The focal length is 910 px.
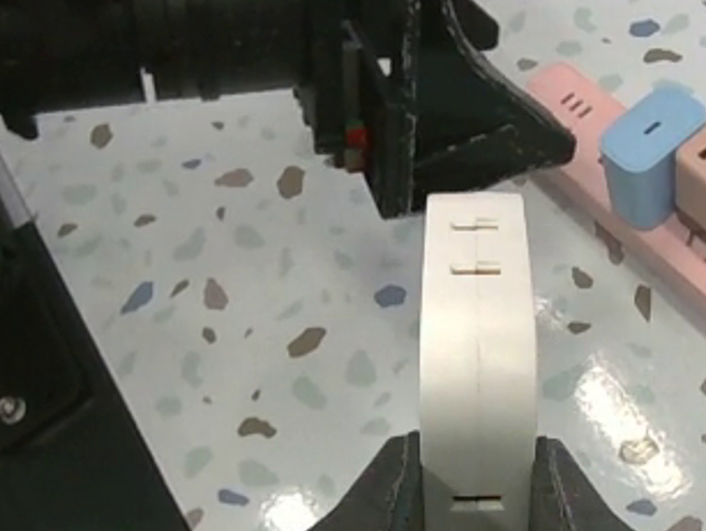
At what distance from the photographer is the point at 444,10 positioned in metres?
0.29

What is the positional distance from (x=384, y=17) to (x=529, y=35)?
21.0 cm

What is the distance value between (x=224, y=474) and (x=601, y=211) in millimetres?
209

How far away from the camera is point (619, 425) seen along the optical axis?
36.6cm

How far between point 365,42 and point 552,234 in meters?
0.15

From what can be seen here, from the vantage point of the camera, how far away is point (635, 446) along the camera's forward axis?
1.179 ft

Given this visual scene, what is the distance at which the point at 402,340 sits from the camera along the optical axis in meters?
0.42

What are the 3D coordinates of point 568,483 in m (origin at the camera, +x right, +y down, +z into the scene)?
(0.027, 0.028, 0.112)

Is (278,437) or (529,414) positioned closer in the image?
(529,414)

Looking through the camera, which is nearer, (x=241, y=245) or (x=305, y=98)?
(x=305, y=98)

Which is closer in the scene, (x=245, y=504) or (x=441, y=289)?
(x=441, y=289)

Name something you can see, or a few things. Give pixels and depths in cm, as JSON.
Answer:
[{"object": "small off-white square plastic plug", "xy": [474, 315], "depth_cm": 12.6}]

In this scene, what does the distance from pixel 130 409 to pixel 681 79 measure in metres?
0.32

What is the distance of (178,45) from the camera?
0.32 meters

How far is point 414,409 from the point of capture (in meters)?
0.40

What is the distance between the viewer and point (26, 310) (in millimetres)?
495

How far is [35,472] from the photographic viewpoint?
0.45 meters

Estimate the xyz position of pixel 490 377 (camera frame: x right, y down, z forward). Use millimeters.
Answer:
(19, 15, 122)
